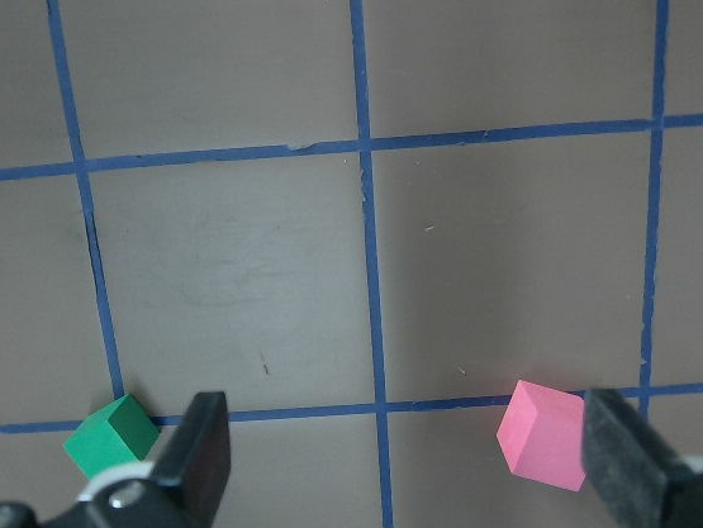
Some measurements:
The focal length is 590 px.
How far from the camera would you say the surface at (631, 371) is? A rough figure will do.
0.53 m
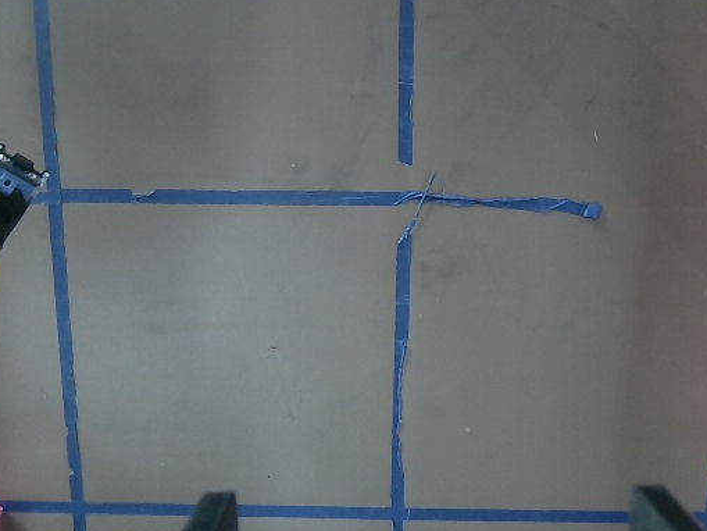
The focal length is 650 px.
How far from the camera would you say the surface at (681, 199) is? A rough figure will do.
0.43 m
